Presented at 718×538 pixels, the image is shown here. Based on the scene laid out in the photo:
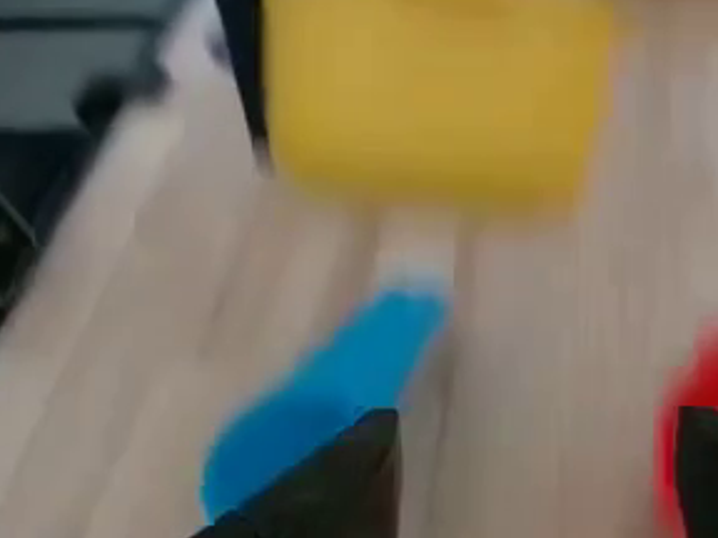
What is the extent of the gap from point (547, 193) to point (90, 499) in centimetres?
26.4

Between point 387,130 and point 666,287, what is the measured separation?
24.1 cm

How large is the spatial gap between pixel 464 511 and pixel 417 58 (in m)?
0.205

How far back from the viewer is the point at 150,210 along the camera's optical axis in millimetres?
450

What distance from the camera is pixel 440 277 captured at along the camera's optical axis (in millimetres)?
378

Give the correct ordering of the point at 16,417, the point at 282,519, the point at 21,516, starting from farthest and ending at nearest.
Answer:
the point at 16,417 > the point at 21,516 > the point at 282,519

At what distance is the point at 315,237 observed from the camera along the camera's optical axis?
1.348 ft

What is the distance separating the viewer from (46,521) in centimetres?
33.9

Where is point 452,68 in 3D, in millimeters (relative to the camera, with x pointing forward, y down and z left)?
(144, -36, -17)

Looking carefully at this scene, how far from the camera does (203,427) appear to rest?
0.353 m

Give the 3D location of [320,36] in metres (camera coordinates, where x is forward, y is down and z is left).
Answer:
(0.151, -0.042, 0.006)

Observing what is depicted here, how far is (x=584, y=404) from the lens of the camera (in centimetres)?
31.9

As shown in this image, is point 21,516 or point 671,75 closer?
point 21,516

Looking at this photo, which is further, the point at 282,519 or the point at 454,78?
the point at 454,78

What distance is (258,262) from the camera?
40.9 centimetres

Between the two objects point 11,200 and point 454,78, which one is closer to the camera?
point 454,78

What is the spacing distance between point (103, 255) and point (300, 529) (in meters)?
0.386

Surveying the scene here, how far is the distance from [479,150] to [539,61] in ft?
0.062

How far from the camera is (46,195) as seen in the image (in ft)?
1.525

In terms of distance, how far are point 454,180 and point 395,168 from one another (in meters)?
0.011

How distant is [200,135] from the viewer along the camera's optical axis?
1.587 ft

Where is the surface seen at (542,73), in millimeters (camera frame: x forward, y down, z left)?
(142, -35, -33)

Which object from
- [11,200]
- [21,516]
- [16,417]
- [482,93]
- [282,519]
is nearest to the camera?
[282,519]
